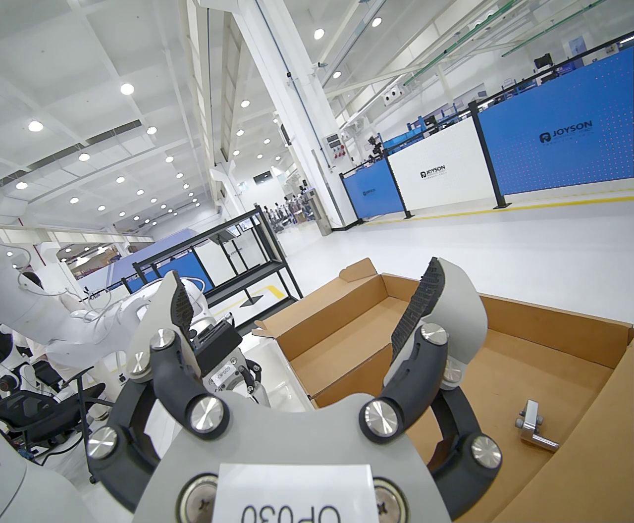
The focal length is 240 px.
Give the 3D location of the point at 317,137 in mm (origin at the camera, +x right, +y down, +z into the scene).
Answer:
(176, -1830, 3605)

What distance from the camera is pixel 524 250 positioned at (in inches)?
66.14

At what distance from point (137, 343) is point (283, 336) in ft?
1.52

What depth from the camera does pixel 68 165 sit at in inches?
154.29

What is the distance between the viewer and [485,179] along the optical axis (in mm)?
2788

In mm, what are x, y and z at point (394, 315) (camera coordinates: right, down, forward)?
(198, 129, 537)

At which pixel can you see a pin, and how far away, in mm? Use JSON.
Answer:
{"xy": [531, 426], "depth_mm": 223}

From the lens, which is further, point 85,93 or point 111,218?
point 111,218

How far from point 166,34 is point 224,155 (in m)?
2.88

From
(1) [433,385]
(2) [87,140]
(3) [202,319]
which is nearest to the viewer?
(1) [433,385]

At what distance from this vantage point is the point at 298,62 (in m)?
3.29

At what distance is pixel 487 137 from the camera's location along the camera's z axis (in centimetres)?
258.2

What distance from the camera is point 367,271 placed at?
2.185 ft

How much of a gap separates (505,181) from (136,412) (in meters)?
3.60

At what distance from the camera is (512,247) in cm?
180.8

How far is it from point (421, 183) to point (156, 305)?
3.98m

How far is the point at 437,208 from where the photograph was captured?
3607 mm

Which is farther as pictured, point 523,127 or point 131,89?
point 131,89
